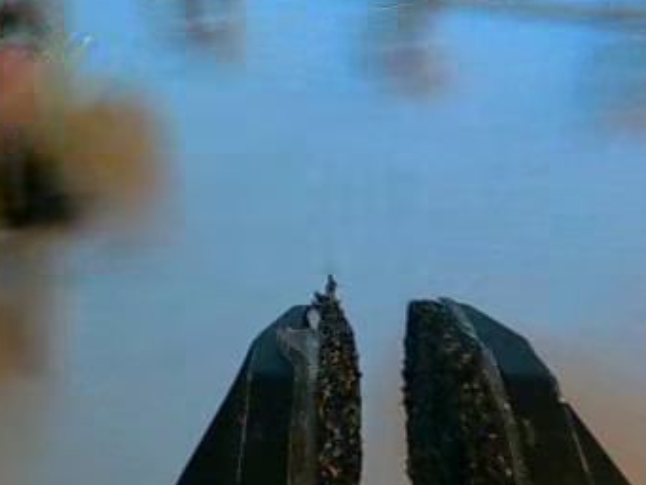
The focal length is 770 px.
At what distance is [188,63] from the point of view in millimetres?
179

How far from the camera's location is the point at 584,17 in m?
0.146

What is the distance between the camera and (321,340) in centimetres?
9.5

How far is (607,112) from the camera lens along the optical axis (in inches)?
5.81

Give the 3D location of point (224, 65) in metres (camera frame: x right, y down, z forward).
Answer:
(-0.023, -0.041, 0.176)

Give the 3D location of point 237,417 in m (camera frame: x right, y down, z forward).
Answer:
(-0.009, 0.019, 0.082)

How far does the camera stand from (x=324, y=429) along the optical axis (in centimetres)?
8.1

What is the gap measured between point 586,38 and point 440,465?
0.096 meters

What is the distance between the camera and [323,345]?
9.4 cm

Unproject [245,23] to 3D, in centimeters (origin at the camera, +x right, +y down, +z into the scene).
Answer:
(-1.8, -4.9, 17.2)

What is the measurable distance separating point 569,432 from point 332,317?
35mm

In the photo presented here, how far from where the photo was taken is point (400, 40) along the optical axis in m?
0.160

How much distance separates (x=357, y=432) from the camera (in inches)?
3.40

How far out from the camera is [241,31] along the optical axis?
6.81 inches
